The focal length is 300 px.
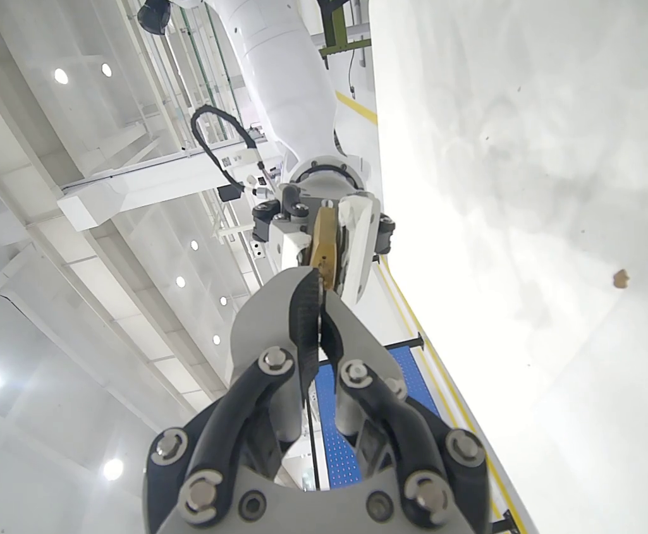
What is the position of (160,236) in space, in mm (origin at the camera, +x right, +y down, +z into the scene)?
(-2446, -455, 4549)

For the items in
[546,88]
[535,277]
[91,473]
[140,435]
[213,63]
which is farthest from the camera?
[213,63]

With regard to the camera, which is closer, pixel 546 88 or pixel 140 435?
pixel 546 88

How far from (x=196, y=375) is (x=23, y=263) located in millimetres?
2684

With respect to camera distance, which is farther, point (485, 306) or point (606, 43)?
point (485, 306)

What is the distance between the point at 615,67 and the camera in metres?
0.170

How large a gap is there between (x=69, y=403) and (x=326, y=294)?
408.6 cm

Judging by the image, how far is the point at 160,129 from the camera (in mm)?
4750

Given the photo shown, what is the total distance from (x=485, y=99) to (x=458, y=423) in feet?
7.616

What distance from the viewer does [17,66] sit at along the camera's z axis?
331.6 cm

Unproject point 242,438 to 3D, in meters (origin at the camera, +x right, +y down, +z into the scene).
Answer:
(-0.020, 0.042, 0.069)

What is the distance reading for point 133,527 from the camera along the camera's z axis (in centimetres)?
308.9

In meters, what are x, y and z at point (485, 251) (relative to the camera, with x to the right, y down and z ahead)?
(0.191, -0.019, 0.355)

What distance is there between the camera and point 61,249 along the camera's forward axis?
3208 millimetres

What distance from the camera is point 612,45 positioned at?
0.168 metres

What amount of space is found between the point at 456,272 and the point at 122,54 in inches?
222.81

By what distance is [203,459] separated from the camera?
61 millimetres

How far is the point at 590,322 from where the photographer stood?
8.72 inches

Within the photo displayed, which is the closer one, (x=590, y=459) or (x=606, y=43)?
(x=606, y=43)

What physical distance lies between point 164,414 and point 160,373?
23.19 inches

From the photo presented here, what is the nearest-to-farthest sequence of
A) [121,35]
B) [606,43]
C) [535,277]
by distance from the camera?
[606,43] → [535,277] → [121,35]

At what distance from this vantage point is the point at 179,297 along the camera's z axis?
15.191 feet

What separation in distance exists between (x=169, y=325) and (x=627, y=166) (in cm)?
487.5
